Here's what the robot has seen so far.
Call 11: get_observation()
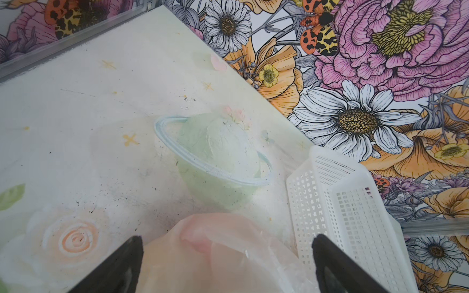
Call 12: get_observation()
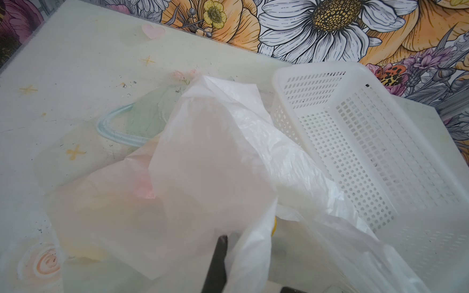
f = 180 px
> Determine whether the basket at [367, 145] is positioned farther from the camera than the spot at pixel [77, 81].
yes
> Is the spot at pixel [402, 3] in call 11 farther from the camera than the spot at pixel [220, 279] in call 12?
yes
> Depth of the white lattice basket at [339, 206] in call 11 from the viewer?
approx. 20.2 inches
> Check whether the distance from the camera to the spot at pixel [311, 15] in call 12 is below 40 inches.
yes
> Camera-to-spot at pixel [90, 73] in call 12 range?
approx. 12.9 inches
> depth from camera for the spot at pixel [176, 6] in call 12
approx. 17.0 inches
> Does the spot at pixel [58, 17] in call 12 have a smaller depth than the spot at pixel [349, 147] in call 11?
yes
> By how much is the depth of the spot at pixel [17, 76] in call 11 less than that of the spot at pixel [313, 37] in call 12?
10.1 inches
